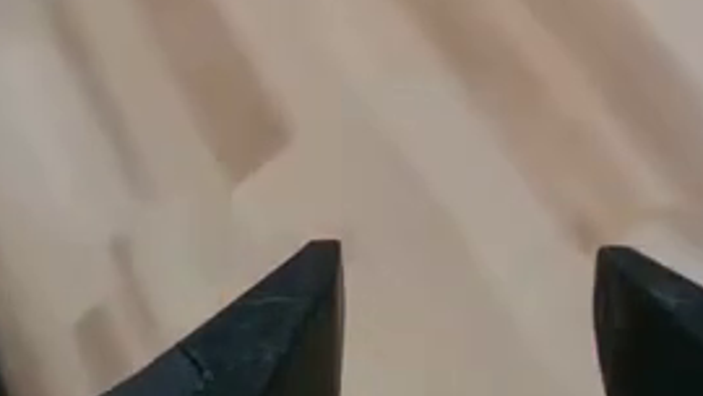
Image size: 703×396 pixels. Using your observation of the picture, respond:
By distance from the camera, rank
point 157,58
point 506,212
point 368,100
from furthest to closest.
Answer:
point 157,58, point 368,100, point 506,212

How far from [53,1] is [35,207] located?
0.142 metres

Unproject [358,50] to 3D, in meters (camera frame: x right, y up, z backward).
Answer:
(0.004, 0.078, -0.442)

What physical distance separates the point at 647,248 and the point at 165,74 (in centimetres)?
30.0

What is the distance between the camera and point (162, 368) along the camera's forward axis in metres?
0.071

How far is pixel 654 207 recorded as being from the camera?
34.2cm

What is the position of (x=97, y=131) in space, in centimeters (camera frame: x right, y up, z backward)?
(-15.5, 4.1, -52.3)

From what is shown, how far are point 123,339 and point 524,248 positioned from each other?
0.779ft

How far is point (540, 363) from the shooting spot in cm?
34.7

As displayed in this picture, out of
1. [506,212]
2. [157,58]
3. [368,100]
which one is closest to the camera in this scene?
[506,212]

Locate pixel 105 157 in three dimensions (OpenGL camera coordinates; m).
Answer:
(-0.147, 0.025, -0.515)

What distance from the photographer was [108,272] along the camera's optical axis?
0.495 metres

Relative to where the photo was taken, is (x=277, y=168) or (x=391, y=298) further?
(x=277, y=168)

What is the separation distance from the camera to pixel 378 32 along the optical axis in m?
0.437

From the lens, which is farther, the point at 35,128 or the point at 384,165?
the point at 35,128

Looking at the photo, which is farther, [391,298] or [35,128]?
[35,128]

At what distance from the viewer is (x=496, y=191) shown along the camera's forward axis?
38.3 cm

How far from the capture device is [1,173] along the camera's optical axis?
557 millimetres

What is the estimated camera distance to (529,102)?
0.388 metres

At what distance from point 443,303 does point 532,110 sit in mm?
97

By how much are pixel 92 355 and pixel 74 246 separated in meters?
0.067

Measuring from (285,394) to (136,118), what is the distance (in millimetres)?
456

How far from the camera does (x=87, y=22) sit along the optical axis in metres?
0.548
